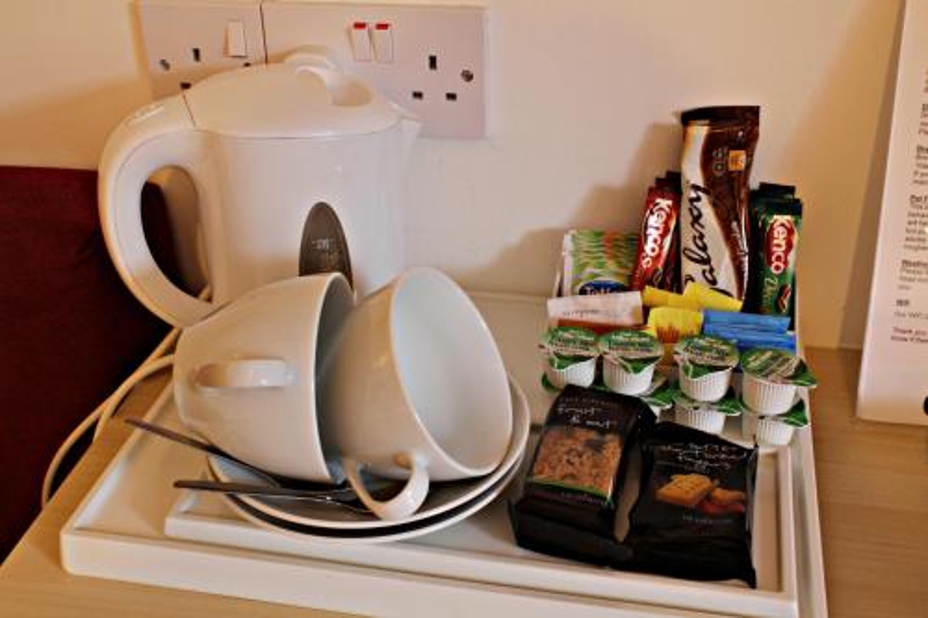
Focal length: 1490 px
length of the white electric kettle - 17.2 centimeters
max dimension of the white saucer located at 351,520 - 14.1 centimeters
length of the white plastic tray - 37.2 centimeters
